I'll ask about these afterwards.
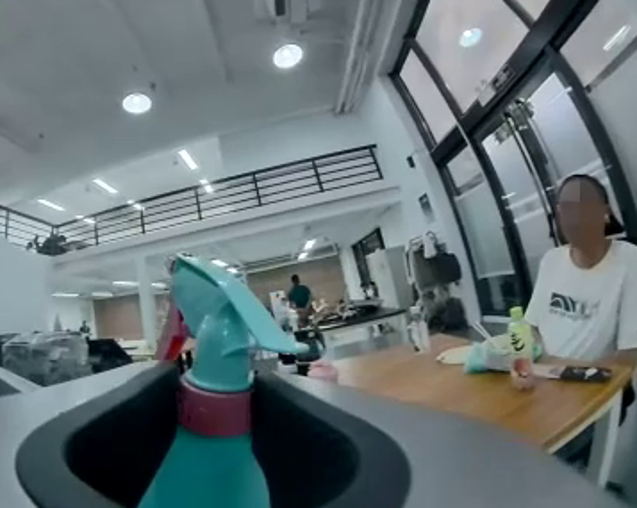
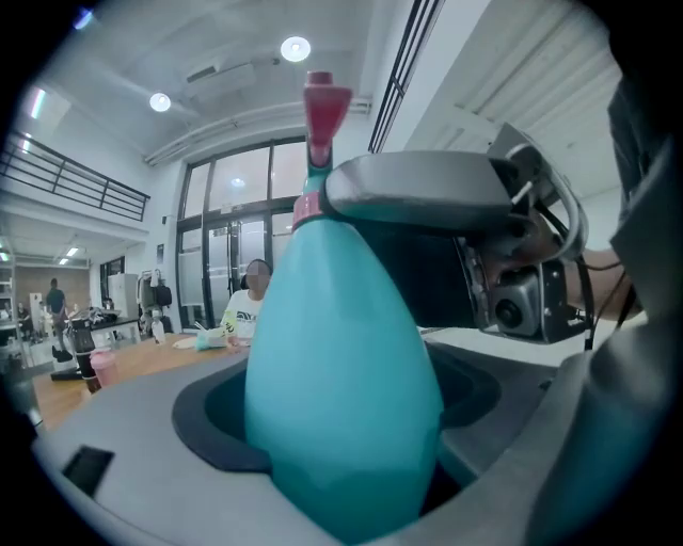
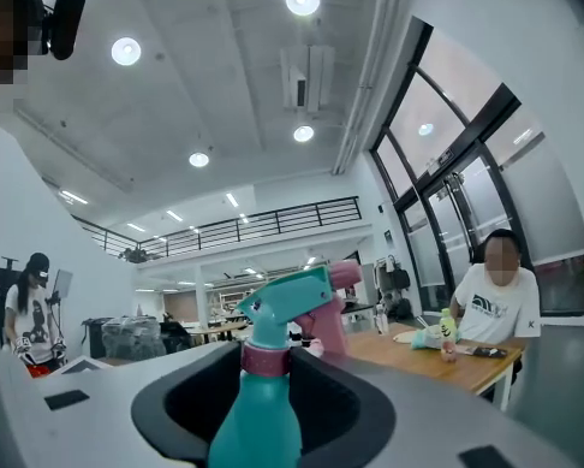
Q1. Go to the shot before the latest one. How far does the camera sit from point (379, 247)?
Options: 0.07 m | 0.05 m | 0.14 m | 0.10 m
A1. 0.10 m

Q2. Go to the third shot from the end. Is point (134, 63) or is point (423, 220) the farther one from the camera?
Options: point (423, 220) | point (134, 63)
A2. point (423, 220)

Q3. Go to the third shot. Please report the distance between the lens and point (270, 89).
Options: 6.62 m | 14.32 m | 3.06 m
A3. 3.06 m

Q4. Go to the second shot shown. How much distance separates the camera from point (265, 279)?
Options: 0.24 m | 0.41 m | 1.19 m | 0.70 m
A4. 1.19 m

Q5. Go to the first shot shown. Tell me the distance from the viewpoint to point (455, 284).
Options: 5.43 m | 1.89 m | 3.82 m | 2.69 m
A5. 3.82 m

